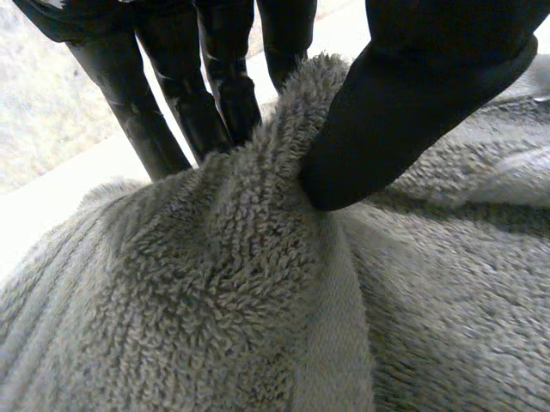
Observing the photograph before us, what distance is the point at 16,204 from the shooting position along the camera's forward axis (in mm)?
442

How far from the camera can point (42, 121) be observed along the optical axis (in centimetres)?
48.3

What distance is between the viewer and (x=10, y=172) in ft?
1.595

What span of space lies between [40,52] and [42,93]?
54 millimetres

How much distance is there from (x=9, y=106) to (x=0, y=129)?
0.035 meters

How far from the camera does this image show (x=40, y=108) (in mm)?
478

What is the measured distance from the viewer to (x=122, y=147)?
0.470 m

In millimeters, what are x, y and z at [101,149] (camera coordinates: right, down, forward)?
(-256, -87, 493)

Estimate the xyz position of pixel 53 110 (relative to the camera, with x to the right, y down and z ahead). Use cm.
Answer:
(-32.2, -14.3, 48.5)

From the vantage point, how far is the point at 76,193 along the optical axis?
15.48 inches

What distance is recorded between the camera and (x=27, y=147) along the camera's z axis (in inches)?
19.12

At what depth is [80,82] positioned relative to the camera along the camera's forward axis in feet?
1.605

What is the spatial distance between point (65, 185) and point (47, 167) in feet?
0.367

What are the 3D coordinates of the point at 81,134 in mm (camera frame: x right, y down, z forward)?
(-297, -114, 512)

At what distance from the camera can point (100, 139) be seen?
0.525 metres
